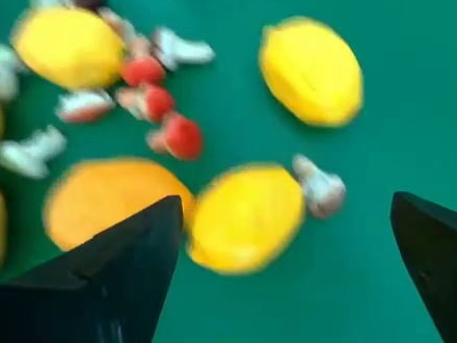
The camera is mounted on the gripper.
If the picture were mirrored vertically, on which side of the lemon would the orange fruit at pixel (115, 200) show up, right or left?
left

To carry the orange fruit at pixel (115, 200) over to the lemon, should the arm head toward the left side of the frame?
no

